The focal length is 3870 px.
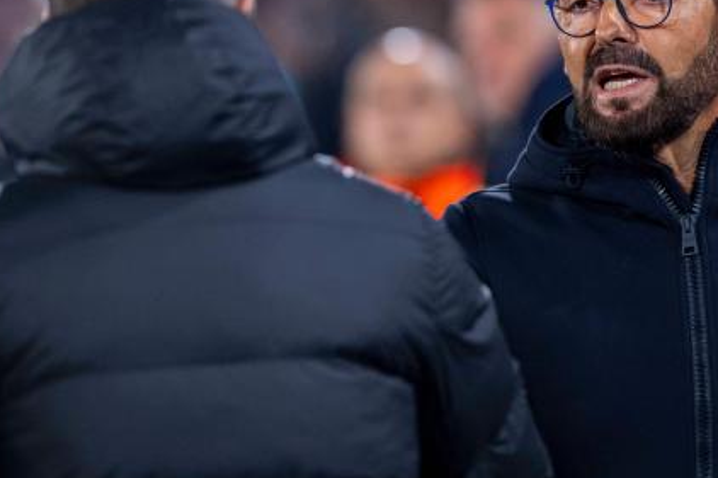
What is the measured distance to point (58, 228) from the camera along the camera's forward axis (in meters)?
4.74

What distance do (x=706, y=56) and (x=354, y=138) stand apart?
18.6ft

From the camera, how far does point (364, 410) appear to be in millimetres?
4763

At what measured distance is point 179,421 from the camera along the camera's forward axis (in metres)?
4.66

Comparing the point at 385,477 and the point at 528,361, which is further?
the point at 528,361

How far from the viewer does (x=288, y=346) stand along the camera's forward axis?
4.72m

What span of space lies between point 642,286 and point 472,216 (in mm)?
378

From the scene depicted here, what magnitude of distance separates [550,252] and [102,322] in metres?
1.54

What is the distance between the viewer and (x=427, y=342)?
483 cm

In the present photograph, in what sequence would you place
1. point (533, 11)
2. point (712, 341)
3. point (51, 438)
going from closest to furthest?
1. point (51, 438)
2. point (712, 341)
3. point (533, 11)

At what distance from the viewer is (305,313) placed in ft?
15.5

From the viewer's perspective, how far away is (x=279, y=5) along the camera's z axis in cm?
2143

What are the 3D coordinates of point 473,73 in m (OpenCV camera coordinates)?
(0.45, -0.64, 15.09)

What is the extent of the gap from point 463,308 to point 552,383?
104 centimetres

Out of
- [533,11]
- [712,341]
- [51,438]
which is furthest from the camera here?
[533,11]

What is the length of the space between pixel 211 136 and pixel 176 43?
4.9 inches

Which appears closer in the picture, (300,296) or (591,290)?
(300,296)

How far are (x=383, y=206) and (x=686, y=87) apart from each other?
141 centimetres

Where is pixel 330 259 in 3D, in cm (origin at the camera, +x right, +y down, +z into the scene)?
(-3, 3, 480)

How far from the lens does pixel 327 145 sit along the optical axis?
49.1 feet

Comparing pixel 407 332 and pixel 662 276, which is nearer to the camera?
pixel 407 332

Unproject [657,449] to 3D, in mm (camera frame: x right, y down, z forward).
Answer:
(445, 314, 5769)

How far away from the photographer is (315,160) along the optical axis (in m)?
4.97
